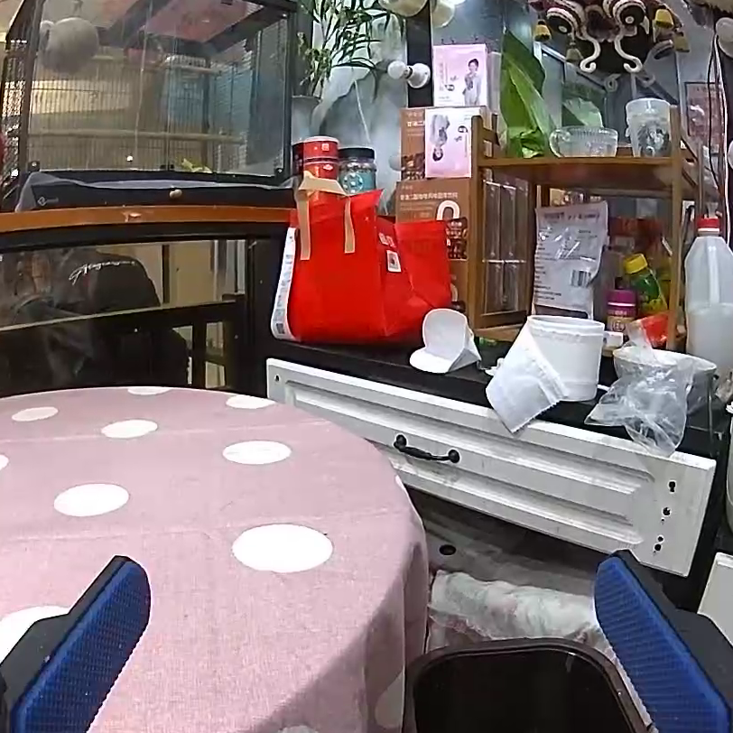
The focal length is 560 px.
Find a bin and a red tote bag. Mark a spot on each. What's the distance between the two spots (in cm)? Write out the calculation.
Bin: at (534, 727), depth ≈ 52.8 cm
Red tote bag: at (359, 274), depth ≈ 89.7 cm
Difference in the image plane ≈ 60.9 cm
Depth difference = 89.7 - 52.8 = 36.9 cm
Straight-line distance = √(difference in the image plane² + depth difference²) = √(60.9² + 36.9²) = 71.2 cm
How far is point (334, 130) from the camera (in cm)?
139.9
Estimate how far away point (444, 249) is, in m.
0.98
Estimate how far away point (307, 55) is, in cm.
126.0
